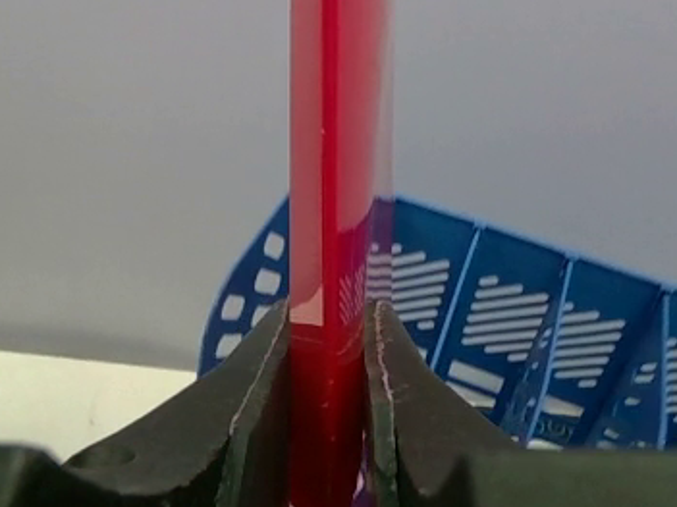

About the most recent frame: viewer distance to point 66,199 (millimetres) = 592
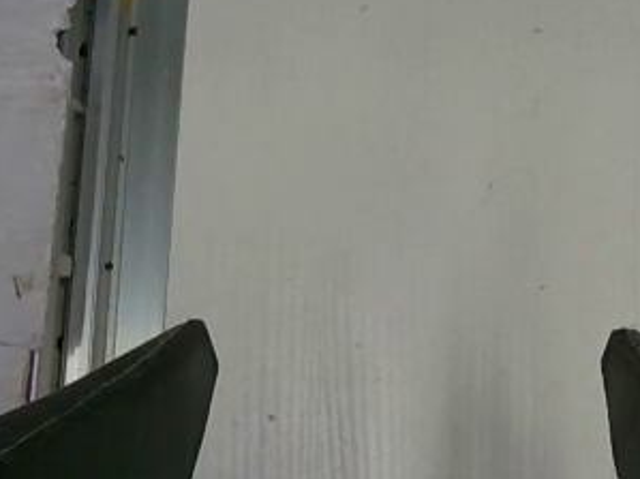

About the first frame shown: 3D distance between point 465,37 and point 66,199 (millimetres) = 327
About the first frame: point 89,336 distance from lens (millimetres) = 690
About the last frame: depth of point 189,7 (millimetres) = 336
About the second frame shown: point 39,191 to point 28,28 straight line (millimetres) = 68
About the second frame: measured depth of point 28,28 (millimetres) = 347
